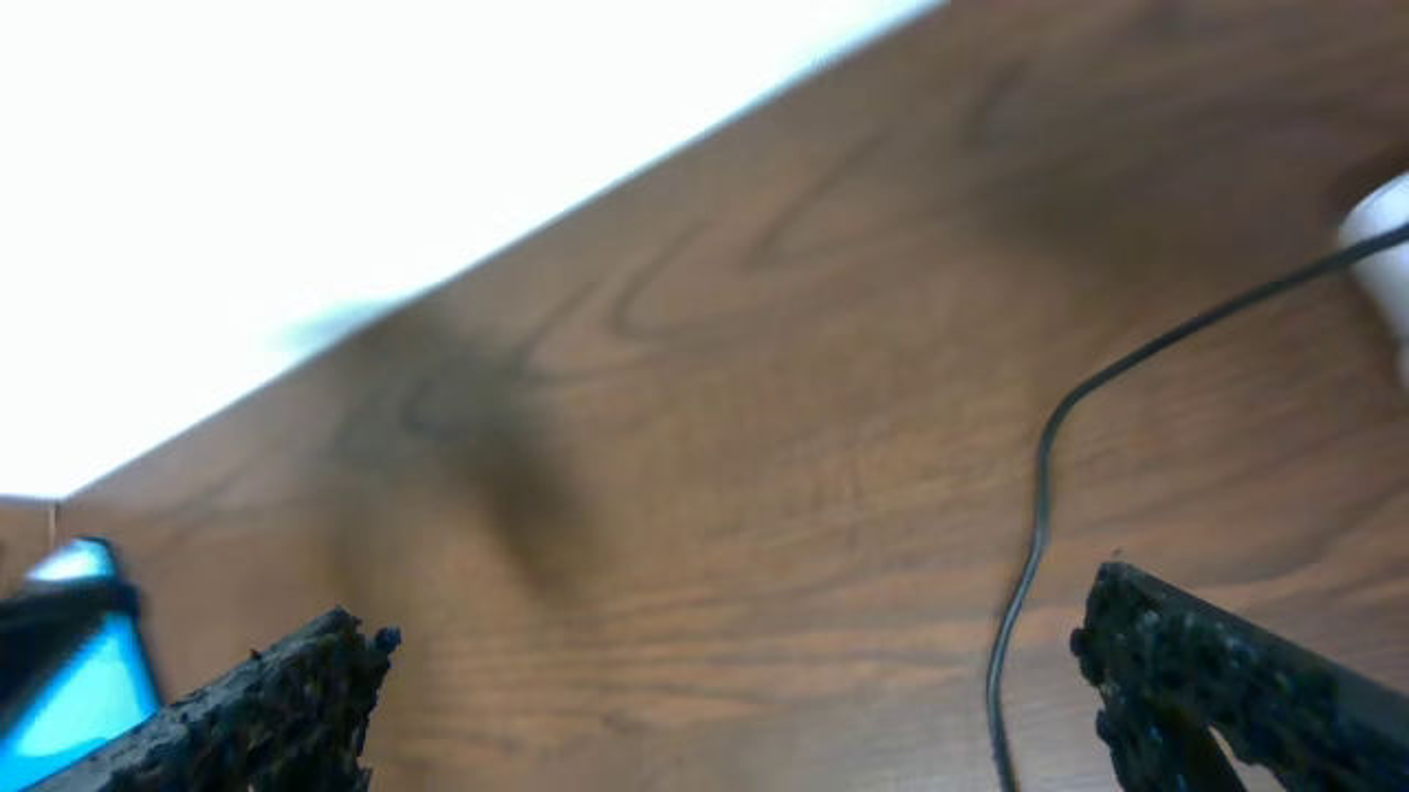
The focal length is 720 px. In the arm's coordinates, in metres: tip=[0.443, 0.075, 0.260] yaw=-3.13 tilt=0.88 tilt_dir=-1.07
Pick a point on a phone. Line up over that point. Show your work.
Phone: pixel (100, 696)
Going straight down, the gripper lands at: (996, 639)
Offset right in the image: about -0.281 m
Offset up in the image: about -0.023 m
Image right, in the arm's axes = (cos(yaw), sin(yaw)) = (cos(-3.13), sin(-3.13)) = (-1.000, -0.012)
Image up, in the arm's axes = (-sin(yaw), cos(yaw)) = (0.012, -1.000)
Move = offset right * image right + offset up * image up = -0.281 * (-1.000, -0.012) + (-0.023) * (0.012, -1.000) = (0.281, 0.026) m
New position = tip + move = (0.443, 0.075) + (0.281, 0.026) = (0.724, 0.101) m
Length of the move = sqrt(0.281^2 + 0.026^2) = 0.282 m
Lined up already (within 0.02 m)? 0.282 >= 0.02, so no
